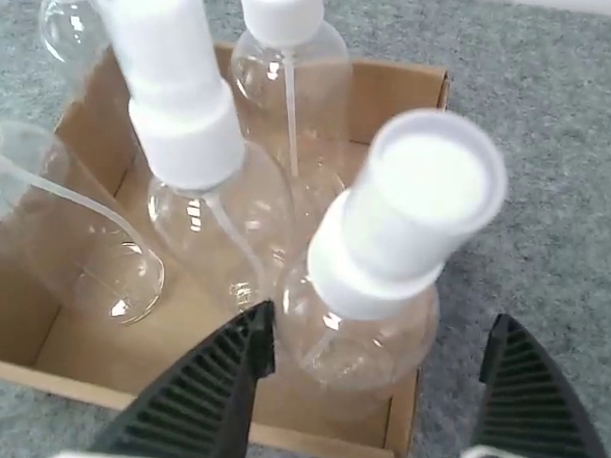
How far is the spot at (468,269) from me, looking through this camera? In millimetres, please.
Answer:
Approximately 207 millimeters
Which one is more in the foreground, the spot at (519,141) or the spot at (561,12)?
Answer:
The spot at (519,141)
For this image, determine the depth of the spot at (348,452). In millimetres, please.
Answer:
Approximately 148 millimeters
